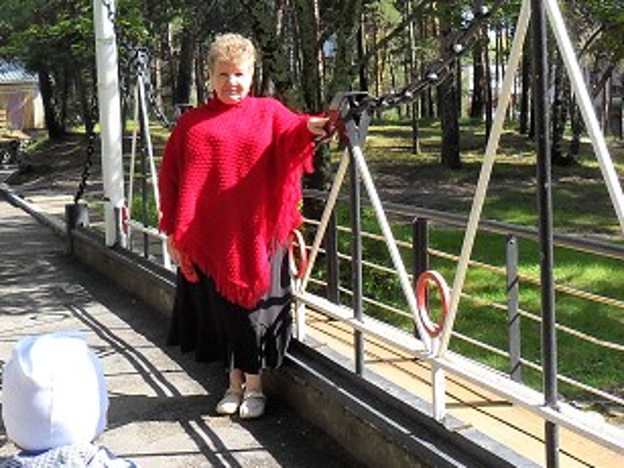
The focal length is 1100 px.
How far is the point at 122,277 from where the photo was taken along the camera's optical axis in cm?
905

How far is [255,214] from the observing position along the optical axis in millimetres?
4663

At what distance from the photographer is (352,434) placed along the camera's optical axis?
447 centimetres

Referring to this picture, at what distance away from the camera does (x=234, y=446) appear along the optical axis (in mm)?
4789

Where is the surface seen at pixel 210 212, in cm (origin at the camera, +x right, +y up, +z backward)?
(-44, 9, -469)

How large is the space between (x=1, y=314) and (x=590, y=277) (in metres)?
7.55

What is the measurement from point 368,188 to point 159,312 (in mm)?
3699

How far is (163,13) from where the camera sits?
76.6 ft

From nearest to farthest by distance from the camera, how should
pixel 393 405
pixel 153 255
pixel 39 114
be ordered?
1. pixel 393 405
2. pixel 153 255
3. pixel 39 114

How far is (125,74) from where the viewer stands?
1038 cm

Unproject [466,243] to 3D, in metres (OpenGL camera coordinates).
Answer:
(0.49, -0.03, -3.50)

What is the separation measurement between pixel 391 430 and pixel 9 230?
12983 millimetres

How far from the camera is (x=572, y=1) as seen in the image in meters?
18.5

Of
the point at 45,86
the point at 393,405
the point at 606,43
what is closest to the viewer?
the point at 393,405

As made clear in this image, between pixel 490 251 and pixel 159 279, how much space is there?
7862 millimetres

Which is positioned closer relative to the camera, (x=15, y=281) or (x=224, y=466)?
(x=224, y=466)

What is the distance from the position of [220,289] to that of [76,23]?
10.6 m

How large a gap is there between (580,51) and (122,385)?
1972cm

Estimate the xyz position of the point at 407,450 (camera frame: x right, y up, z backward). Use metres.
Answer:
(0.34, -0.76, -3.95)

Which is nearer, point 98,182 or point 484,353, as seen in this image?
point 484,353

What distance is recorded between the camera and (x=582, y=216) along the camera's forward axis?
18683 millimetres

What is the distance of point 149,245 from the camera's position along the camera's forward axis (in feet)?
30.6

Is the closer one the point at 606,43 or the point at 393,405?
the point at 393,405
